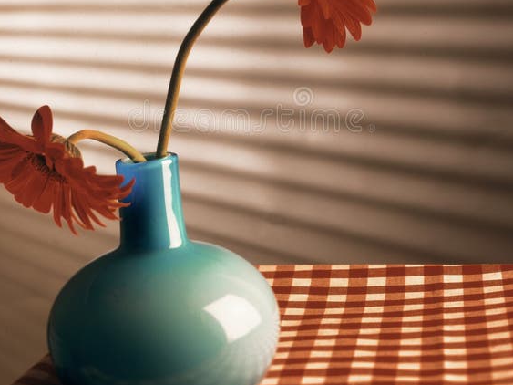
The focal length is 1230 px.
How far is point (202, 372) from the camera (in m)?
0.66
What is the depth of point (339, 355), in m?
0.74
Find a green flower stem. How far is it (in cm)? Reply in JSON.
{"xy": [193, 38], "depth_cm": 72.7}
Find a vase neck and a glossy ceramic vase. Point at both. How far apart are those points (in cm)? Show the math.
Vase neck: at (152, 205), depth: about 70.3 cm
Glossy ceramic vase: at (162, 315), depth: about 66.5 cm
Offset in the image plane: about 5.7 cm
Depth offset = 70.3 - 66.5 = 3.8 cm
Straight-line distance = sqrt(offset in the image plane^2 + depth offset^2) = sqrt(5.7^2 + 3.8^2) = 6.9 cm
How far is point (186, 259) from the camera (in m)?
0.69
